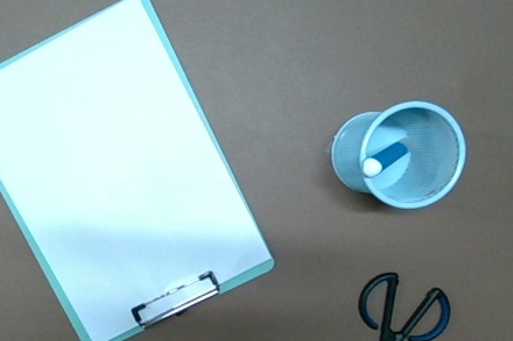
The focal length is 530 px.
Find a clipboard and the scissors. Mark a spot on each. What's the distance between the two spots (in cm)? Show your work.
Clipboard: pixel (92, 134), depth ≈ 53.6 cm
Scissors: pixel (392, 338), depth ≈ 56.0 cm
Gap in the image plane ≈ 38.0 cm
Depth gap = 56.0 − 53.6 = 2.4 cm
Total distance = √(gap in the image plane² + depth gap²) = √(38.0² + 2.4²) = 38.1 cm
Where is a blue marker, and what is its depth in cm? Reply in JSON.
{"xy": [374, 165], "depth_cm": 42.5}
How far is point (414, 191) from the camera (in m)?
0.48
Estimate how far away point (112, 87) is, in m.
0.53
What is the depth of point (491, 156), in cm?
53.8
